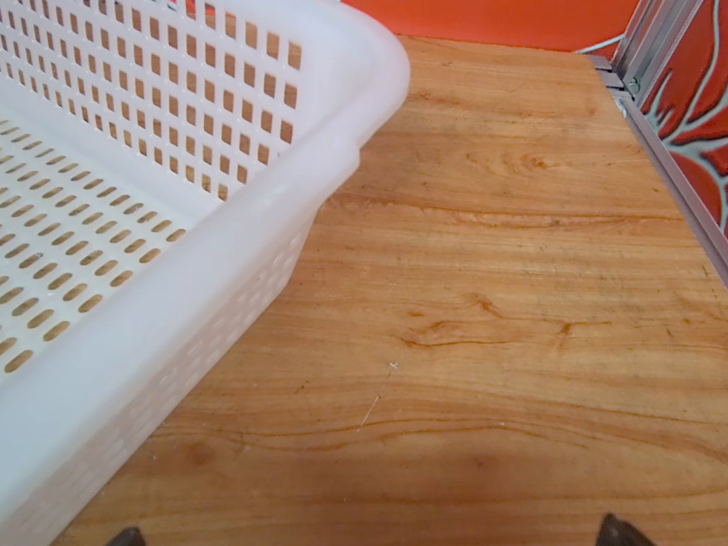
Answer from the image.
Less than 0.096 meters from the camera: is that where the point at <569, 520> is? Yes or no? No.
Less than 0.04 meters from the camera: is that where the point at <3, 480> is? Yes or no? No.
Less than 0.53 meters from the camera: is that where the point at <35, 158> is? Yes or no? Yes.
